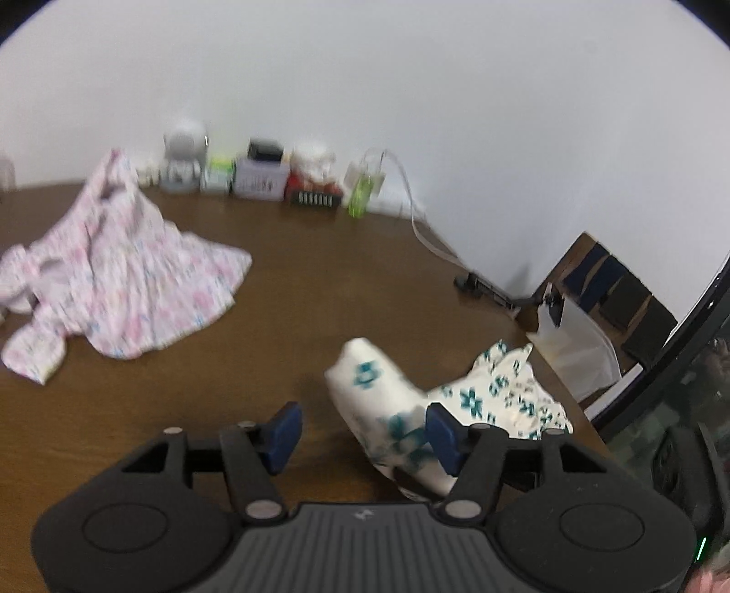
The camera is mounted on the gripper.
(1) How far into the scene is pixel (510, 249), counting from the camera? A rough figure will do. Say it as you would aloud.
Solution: one thousand sixty millimetres
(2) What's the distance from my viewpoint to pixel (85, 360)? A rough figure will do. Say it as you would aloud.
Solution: two hundred thirty-four millimetres
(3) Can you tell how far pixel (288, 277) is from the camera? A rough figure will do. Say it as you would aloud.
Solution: four hundred thirty-three millimetres
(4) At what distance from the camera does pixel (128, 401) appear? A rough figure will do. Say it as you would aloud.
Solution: two hundred thirty-two millimetres
